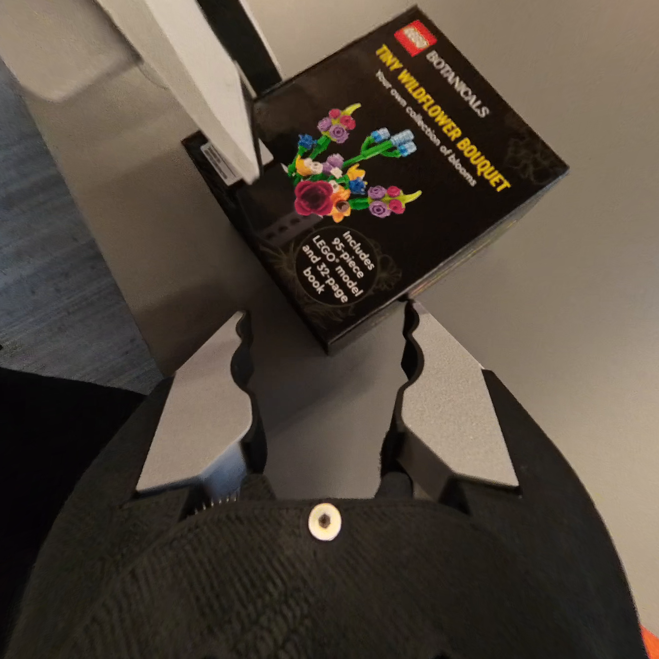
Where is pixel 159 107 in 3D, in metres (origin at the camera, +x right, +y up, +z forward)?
(-0.117, 0.153, 0.190)

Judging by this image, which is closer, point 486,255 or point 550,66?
point 486,255

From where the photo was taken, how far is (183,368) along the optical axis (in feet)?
0.301

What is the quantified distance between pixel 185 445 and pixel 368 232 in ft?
0.322

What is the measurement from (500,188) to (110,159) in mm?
233

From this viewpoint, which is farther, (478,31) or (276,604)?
(478,31)

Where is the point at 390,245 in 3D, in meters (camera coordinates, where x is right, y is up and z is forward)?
(0.025, 0.035, 0.114)

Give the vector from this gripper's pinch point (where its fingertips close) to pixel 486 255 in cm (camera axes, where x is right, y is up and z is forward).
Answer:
(10.4, 3.5, 2.6)

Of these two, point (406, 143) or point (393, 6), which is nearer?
point (406, 143)

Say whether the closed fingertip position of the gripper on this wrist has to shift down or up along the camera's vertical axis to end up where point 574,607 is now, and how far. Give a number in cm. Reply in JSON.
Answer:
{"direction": "down", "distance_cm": 5.7}

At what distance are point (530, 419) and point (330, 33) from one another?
0.920 feet

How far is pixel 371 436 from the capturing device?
0.159m

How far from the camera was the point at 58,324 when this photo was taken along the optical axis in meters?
0.913

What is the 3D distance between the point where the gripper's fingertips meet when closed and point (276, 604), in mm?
125

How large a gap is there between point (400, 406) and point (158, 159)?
217mm

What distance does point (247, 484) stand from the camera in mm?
59

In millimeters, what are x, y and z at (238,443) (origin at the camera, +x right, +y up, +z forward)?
(-22, -28, 68)

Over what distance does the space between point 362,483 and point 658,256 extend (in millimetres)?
241

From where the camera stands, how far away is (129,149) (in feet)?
0.604

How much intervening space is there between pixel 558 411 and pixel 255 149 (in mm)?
207

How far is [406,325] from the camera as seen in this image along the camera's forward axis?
12.5 centimetres

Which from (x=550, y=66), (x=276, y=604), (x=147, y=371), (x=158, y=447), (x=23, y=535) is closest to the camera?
(x=276, y=604)

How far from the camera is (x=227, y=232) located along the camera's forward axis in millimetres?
177

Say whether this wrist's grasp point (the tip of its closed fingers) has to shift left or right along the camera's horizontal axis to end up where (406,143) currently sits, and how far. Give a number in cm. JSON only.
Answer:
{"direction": "right", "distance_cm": 3.6}

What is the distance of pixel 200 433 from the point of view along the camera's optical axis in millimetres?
71

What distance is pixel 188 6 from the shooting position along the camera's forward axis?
0.226ft

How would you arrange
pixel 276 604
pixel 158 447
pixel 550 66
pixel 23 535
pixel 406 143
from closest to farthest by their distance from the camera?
pixel 276 604
pixel 158 447
pixel 406 143
pixel 23 535
pixel 550 66
